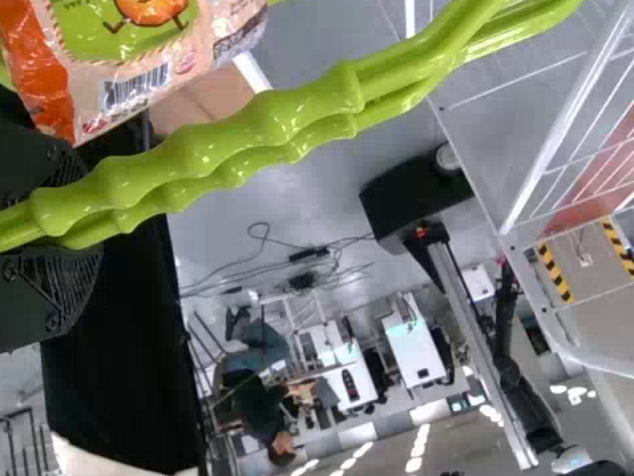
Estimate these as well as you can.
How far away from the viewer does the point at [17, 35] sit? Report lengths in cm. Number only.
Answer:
20.3
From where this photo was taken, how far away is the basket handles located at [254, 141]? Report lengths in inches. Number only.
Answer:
5.3
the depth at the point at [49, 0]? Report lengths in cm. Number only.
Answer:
20.1
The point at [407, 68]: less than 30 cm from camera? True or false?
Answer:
true
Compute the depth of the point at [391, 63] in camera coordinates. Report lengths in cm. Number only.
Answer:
14.3
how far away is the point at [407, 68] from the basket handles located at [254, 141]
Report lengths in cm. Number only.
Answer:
4.7
